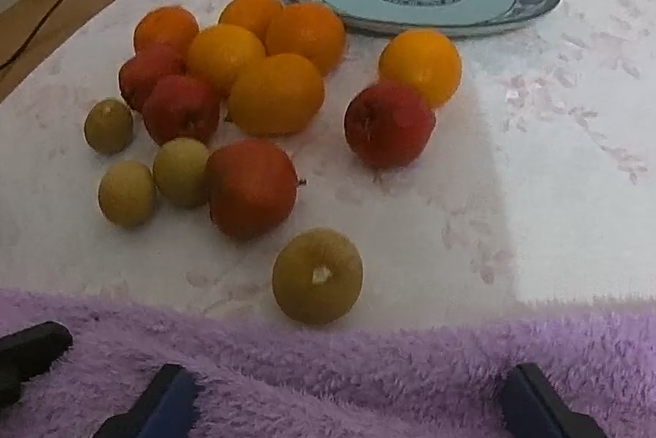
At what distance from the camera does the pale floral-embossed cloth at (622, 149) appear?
About 17.0 cm
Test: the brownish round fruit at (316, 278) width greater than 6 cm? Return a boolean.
False
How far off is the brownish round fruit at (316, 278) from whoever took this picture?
About 12.0 cm
